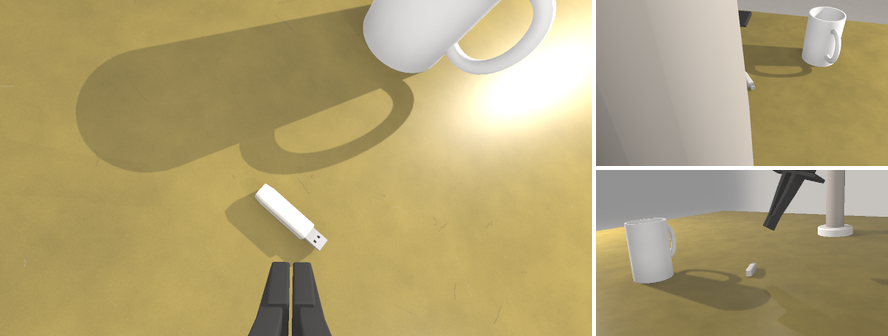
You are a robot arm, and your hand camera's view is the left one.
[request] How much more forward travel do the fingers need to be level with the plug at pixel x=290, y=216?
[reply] Approx. 7.2 cm.
